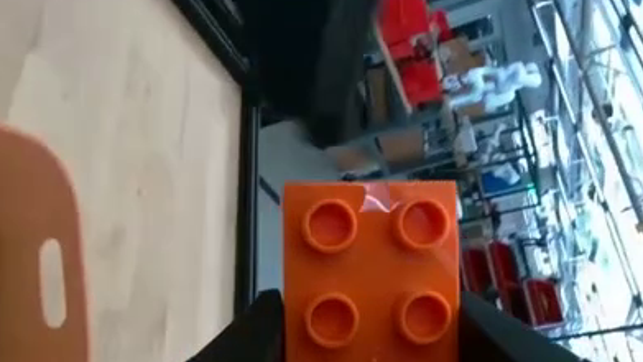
Q1. Given 20 centimetres, is the orange block near x=375, y=336 nearer the camera than that? (yes/no)
A1. Yes

Q2. From where this photo was taken, how far away is pixel x=27, y=326?
A2. 27.1 centimetres

Q3. What distance is there between pixel x=522, y=227 and the orange block near x=375, y=336?
A3. 522.7 centimetres

Q4. Assess if pixel x=359, y=328 is at a larger distance from the camera than pixel x=522, y=227. (yes/no)
A4. No

Q5. What's the depth of pixel x=267, y=165 in this frame?
A5. 290.0 centimetres

